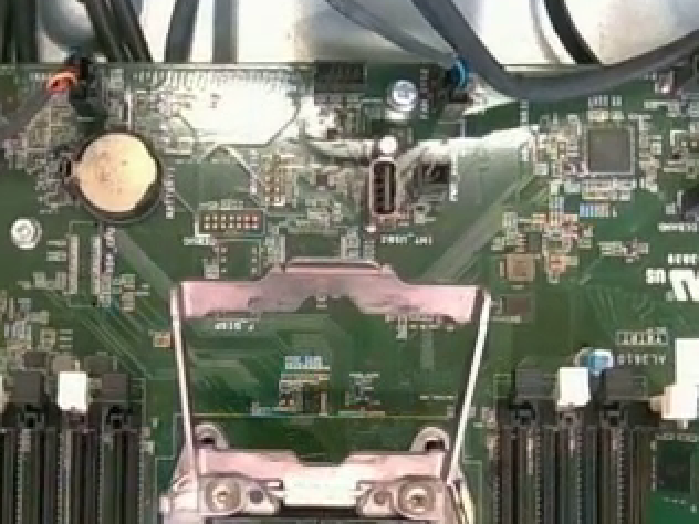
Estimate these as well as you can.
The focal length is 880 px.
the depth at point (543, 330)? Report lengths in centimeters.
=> It's roughly 22 cm from the lens.
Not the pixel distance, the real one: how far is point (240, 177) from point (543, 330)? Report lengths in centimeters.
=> About 8 cm apart.
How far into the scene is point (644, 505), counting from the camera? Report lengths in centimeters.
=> Roughly 21 cm from the viewpoint.
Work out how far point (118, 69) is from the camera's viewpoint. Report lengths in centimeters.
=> Maybe 23 cm.
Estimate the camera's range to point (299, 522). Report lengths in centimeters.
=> 21 cm.
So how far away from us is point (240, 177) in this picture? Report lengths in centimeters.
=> The camera is 22 cm from point (240, 177).
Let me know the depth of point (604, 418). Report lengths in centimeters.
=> 21 cm.
